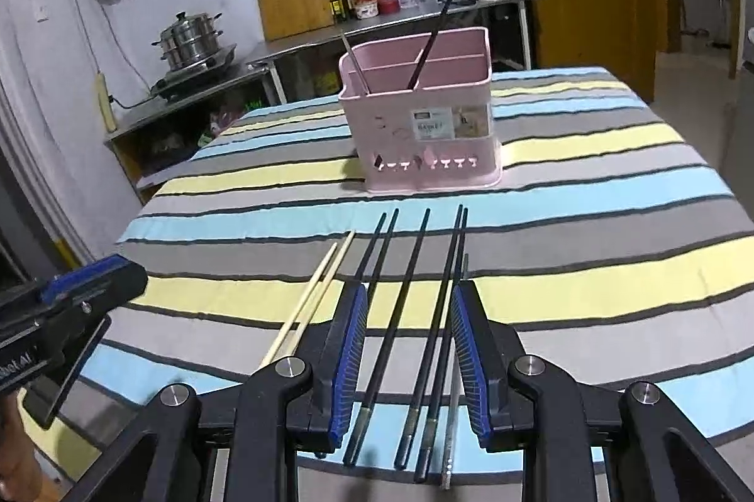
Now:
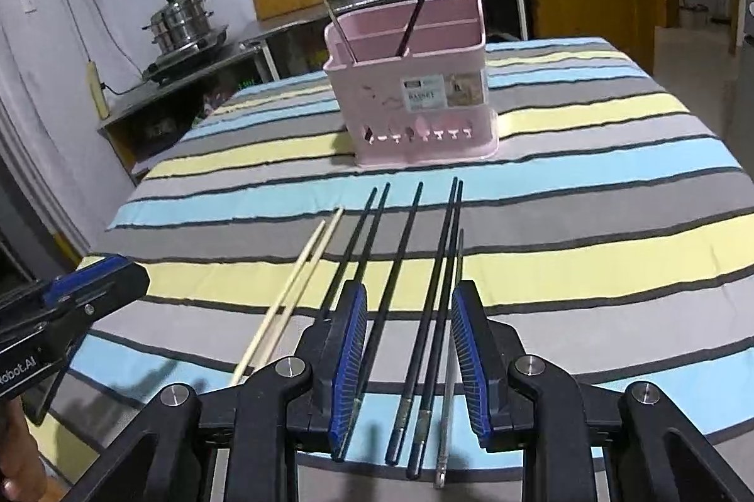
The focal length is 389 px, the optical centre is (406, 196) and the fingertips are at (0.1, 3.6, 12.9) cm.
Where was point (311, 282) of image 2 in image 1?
[324, 300]
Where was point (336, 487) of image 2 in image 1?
[339, 490]
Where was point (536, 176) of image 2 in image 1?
[537, 204]
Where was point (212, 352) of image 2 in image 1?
[227, 364]
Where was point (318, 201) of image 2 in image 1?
[329, 224]
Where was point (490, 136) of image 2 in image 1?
[494, 165]
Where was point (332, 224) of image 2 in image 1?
[344, 247]
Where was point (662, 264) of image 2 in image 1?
[654, 286]
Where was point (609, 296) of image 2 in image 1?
[603, 316]
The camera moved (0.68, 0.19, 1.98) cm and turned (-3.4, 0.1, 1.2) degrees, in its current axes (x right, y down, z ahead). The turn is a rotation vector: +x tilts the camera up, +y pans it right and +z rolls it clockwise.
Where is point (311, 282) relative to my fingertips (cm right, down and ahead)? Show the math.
Same point in image 1: (324, 300)
Lens distortion: small
Corrected for the turn = (324, 300) rotated by (3.4, -0.1, -1.2) degrees = (326, 277)
Parallax in x = 326 - 311 = 15 px
Pixels from centre = 326 - 406 = -80 px
Depth = (focal length * move right - pixels from centre * move ahead) / parallax = (389 * 0.68 - (-80) * 1.98) / 15 = (264.52 - (-158.4)) / 15 = 422.92 / 15 = 28.2 cm
Right of the camera ~ -7.1 cm
Down from the camera ~ 6.5 cm
Offset = (right, down, depth) - fingertips = (-7.1, 6.5, 28.2) - (0.1, 3.6, 12.9) = (-7.2, 2.9, 15.3) cm
If I closed now, would that point be between the fingertips? no
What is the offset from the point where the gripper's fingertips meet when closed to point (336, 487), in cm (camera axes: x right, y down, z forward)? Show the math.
Same point in image 1: (339, 490)
Lens distortion: too large to triangulate
Estimated depth ~ 16.1 cm
Right of the camera ~ -3.7 cm
Down from the camera ~ 15.5 cm
Offset = (right, down, depth) - fingertips = (-3.7, 15.5, 16.1) - (0.1, 3.6, 12.9) = (-3.8, 11.9, 3.2) cm
If I closed now, would that point be between the fingertips? no
